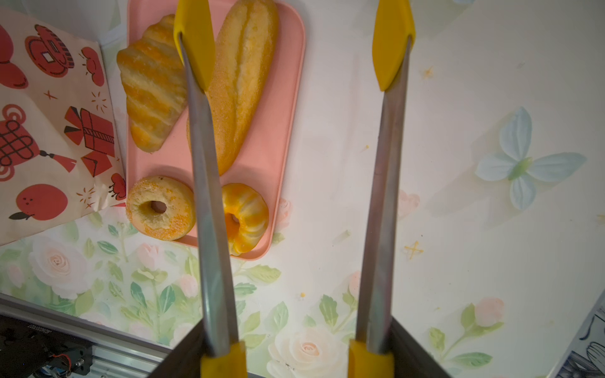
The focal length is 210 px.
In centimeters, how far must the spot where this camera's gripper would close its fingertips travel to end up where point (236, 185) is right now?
21.4

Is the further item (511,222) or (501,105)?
(511,222)

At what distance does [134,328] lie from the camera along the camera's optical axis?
1.230 ft

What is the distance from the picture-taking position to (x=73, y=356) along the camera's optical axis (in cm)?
38.5

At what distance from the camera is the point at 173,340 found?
0.373 metres

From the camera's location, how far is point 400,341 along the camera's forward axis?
2.87 inches

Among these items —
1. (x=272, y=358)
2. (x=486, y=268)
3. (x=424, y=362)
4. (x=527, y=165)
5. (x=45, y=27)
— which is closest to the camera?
(x=424, y=362)

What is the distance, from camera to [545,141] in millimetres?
254

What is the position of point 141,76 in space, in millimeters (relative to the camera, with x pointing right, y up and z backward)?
(-173, 126, -235)

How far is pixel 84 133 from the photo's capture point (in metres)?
0.249

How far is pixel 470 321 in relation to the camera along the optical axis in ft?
1.025

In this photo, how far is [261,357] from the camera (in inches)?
14.23

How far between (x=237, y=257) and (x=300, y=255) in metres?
0.093

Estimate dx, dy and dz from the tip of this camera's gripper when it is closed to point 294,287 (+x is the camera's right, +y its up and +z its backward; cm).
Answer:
(-0.5, -7.8, -23.2)

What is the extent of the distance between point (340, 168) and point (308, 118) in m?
0.074

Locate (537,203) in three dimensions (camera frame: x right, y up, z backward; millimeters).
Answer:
(308, -6, -270)

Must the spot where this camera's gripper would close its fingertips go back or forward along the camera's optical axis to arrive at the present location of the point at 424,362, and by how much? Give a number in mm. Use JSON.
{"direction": "back", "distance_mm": 31}

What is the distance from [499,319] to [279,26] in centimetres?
47.8

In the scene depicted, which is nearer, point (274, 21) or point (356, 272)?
point (274, 21)

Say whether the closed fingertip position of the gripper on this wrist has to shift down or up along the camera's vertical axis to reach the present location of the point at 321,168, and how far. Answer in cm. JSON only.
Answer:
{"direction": "up", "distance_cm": 8.7}

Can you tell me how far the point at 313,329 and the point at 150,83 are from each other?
38.5 centimetres

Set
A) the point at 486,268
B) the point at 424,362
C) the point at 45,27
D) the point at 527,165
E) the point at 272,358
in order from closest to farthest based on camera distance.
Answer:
the point at 424,362 < the point at 45,27 < the point at 527,165 < the point at 486,268 < the point at 272,358

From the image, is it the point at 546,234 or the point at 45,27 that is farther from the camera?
the point at 546,234

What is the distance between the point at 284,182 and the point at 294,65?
0.454ft

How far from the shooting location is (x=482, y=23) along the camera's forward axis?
23.7cm

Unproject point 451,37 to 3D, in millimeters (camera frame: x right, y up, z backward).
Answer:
(177, 171, -242)

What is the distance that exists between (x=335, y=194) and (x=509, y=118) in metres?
0.222
